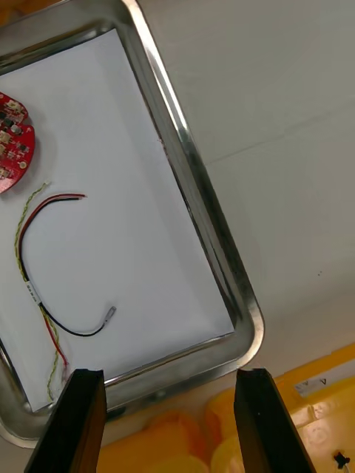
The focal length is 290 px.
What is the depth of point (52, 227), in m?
0.268
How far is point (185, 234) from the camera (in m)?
0.275
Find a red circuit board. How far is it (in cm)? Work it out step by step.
Location: (16, 143)
Endpoints: (17, 101), (17, 181)
Apparent span = 181 − 101 = 80 px
Actual span ≈ 6.7 cm
Depth = focal length × actual span ÷ apparent span = 290 × 6.7 ÷ 80 = 24.3 cm
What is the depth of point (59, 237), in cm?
26.9
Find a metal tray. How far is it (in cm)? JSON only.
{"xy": [63, 25], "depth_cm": 24.5}
